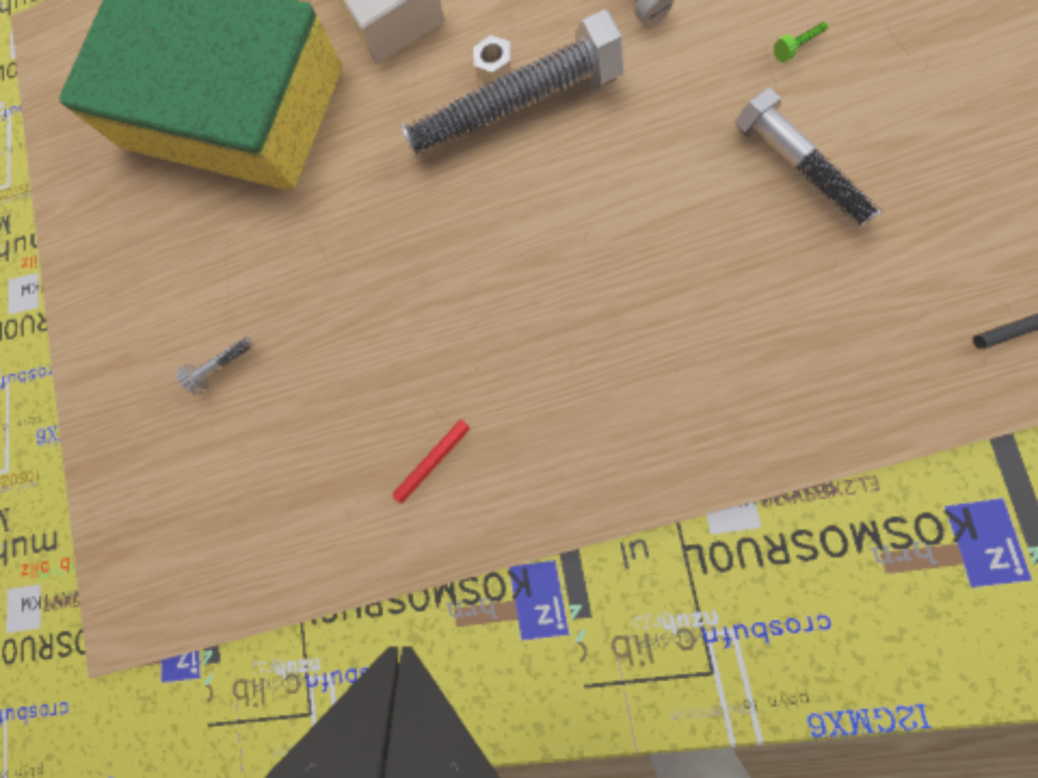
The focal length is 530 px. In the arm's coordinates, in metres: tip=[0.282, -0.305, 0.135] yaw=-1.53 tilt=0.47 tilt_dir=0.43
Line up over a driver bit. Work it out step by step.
Driver bit: pixel (431, 461)
Going straight down, the gripper lands at: (475, 571)
Offset right in the image ≈ -0.017 m
Offset up in the image ≈ 0.044 m
Image right, in the arm's axes = (cos(yaw), sin(yaw)) = (cos(-1.53), sin(-1.53)) = (0.041, -0.999)
Image up, in the arm's axes = (-sin(yaw), cos(yaw)) = (0.999, 0.041)
Move = offset right × image right + offset up × image up = -0.017 × (0.041, -0.999) + 0.044 × (0.999, 0.041) = (0.043, 0.019) m
Goal = tip + move = (0.282, -0.305) + (0.043, 0.019) = (0.325, -0.286) m
Length of the move = √(0.043² + 0.019²) = 0.047 m
Already lined up (within 0.02 m)? 0.047 ≥ 0.02, so no
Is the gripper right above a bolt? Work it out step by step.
Bolt: pixel (200, 377)
Going straight down, the gripper lands at: (475, 571)
Offset right in the image ≈ -0.124 m
Offset up in the image ≈ 0.081 m
Image right, in the arm's axes = (cos(yaw), sin(yaw)) = (cos(-1.53), sin(-1.53)) = (0.041, -0.999)
Image up, in the arm's axes = (-sin(yaw), cos(yaw)) = (0.999, 0.041)
Move = offset right × image right + offset up × image up = -0.124 × (0.041, -0.999) + 0.081 × (0.999, 0.041) = (0.076, 0.127) m
Goal = tip + move = (0.282, -0.305) + (0.076, 0.127) = (0.358, -0.178) m
Length of the move = √(0.076² + 0.127²) = 0.148 m
Lined up (within 0.02 m)? 0.148 ≥ 0.02, so no
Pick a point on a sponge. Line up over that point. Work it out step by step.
Sponge: pixel (208, 83)
Going straight down, the gripper lands at: (475, 571)
Offset right in the image ≈ -0.112 m
Offset up in the image ≈ 0.206 m
Image right, in the arm's axes = (cos(yaw), sin(yaw)) = (cos(-1.53), sin(-1.53)) = (0.041, -0.999)
Image up, in the arm's axes = (-sin(yaw), cos(yaw)) = (0.999, 0.041)
Move = offset right × image right + offset up × image up = -0.112 × (0.041, -0.999) + 0.206 × (0.999, 0.041) = (0.201, 0.120) m
Goal = tip + move = (0.282, -0.305) + (0.201, 0.120) = (0.483, -0.185) m
Length of the move = √(0.201² + 0.120²) = 0.234 m
Already lined up (within 0.02 m)? 0.234 ≥ 0.02, so no
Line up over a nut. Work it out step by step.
Nut: pixel (487, 52)
Going straight down, the gripper lands at: (475, 571)
Offset right in the image ≈ 0.006 m
Offset up in the image ≈ 0.232 m
Image right, in the arm's axes = (cos(yaw), sin(yaw)) = (cos(-1.53), sin(-1.53)) = (0.041, -0.999)
Image up, in the arm's axes = (-sin(yaw), cos(yaw)) = (0.999, 0.041)
Move = offset right × image right + offset up × image up = 0.006 × (0.041, -0.999) + 0.232 × (0.999, 0.041) = (0.232, 0.004) m
Goal = tip + move = (0.282, -0.305) + (0.232, 0.004) = (0.514, -0.301) m
Length of the move = √(0.232² + 0.004²) = 0.232 m
Already lined up (within 0.02 m)? 0.232 ≥ 0.02, so no
